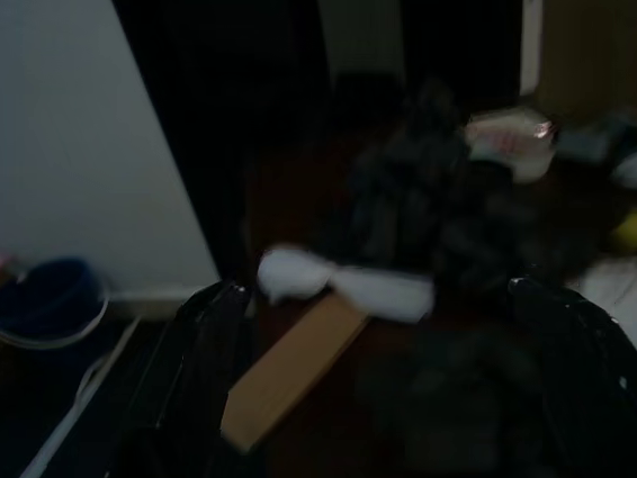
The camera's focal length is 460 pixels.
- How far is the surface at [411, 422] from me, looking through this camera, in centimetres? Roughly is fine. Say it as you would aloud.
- twenty-one centimetres
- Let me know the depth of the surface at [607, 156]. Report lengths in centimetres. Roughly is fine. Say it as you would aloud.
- forty-seven centimetres
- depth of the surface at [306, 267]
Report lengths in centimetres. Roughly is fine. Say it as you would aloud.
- thirty-six centimetres
